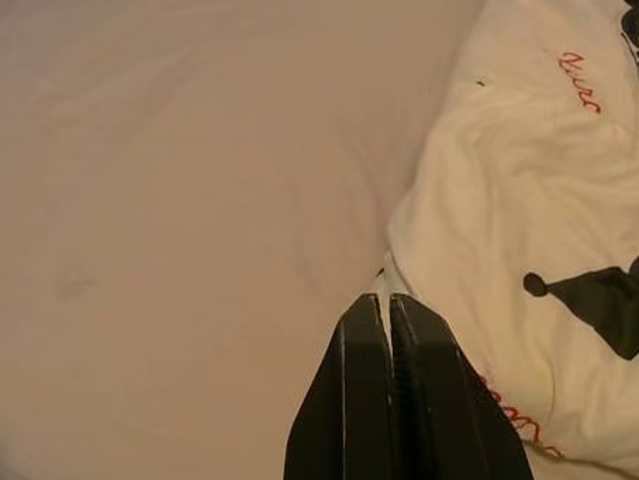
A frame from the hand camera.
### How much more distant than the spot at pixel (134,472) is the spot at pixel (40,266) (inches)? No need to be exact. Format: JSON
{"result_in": 4}

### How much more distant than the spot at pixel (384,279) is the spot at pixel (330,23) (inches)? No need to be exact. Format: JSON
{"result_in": 13}

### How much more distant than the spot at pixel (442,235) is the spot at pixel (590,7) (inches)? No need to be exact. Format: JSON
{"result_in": 11}

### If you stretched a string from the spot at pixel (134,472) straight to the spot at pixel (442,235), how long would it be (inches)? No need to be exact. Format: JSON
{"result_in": 11}

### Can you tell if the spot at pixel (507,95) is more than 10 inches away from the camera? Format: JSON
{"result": true}

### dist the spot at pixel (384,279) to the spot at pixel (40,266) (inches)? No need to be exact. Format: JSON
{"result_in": 12}

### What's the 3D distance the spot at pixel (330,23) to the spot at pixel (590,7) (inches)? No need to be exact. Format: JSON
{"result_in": 13}

